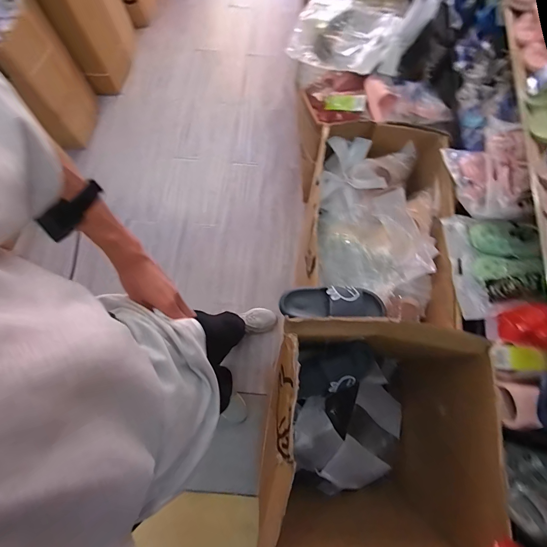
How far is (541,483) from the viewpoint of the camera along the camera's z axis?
0.74 m

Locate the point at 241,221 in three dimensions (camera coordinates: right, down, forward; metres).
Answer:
(-0.173, -0.286, 1.730)

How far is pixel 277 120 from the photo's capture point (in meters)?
1.84

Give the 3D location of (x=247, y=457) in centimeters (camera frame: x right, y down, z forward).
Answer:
(-11.2, 78.4, 135.2)

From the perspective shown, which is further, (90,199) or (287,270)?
(287,270)

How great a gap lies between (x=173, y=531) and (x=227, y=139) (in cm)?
200.2

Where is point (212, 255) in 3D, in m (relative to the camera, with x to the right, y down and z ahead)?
(-0.329, -0.097, 1.703)

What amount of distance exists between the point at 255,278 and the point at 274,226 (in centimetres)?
29.9

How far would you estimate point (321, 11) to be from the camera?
128.9 cm

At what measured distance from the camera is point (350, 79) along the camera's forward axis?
123.2 cm

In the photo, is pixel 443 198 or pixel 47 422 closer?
pixel 47 422

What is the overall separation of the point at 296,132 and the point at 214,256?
0.85 metres

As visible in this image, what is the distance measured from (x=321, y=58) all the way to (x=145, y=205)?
1.10m

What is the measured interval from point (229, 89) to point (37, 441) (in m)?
2.15

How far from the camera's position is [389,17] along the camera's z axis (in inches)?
49.56

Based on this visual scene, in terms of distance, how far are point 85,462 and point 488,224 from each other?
3.483 ft

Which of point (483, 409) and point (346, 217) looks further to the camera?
point (346, 217)

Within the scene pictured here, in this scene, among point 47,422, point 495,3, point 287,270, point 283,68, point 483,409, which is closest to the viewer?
point 47,422

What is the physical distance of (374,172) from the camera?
1083mm

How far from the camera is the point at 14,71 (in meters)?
1.31

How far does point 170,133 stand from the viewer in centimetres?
184.2

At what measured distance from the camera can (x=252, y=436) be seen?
1.39 m

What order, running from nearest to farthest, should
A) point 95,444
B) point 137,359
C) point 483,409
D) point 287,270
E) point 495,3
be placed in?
point 95,444
point 137,359
point 483,409
point 495,3
point 287,270
